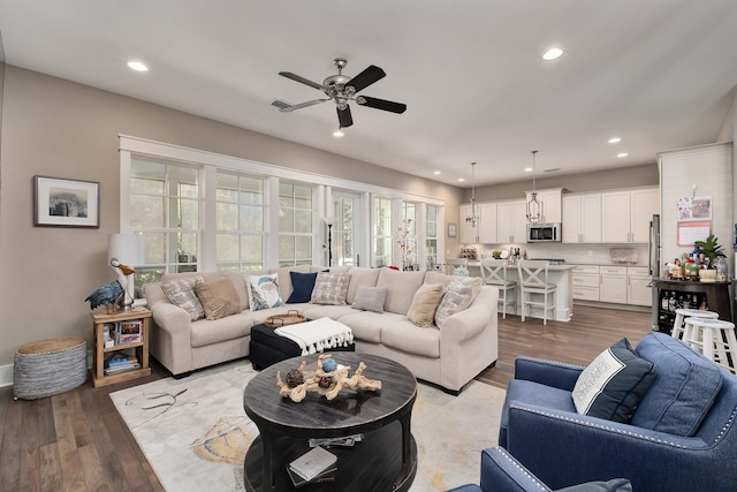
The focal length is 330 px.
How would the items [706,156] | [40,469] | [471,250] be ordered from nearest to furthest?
[40,469]
[706,156]
[471,250]

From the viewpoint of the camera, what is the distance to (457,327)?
273cm

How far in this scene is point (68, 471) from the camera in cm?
184

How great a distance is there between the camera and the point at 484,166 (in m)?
6.80

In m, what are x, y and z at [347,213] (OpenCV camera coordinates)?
(-0.41, -0.62, 6.34)

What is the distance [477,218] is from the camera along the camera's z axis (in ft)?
28.2

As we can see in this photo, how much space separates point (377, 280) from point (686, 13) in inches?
139

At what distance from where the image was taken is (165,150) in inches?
154

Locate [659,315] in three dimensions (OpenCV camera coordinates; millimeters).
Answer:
(3858, 917, 4359)

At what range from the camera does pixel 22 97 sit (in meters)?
3.04

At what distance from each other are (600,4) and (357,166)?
444 cm

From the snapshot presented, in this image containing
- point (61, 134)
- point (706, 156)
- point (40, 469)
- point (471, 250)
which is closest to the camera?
point (40, 469)

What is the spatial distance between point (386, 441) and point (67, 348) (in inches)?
115

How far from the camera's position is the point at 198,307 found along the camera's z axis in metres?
3.50

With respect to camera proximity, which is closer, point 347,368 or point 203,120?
point 347,368

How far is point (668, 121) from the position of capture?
14.3ft

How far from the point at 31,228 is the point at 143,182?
1114 millimetres

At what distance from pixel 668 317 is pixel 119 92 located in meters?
7.16

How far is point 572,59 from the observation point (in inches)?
114

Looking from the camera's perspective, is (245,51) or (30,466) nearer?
(30,466)

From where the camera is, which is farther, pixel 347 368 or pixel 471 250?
pixel 471 250

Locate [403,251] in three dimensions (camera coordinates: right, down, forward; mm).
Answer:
(769, 126, 7195)

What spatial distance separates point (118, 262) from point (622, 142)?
704 cm
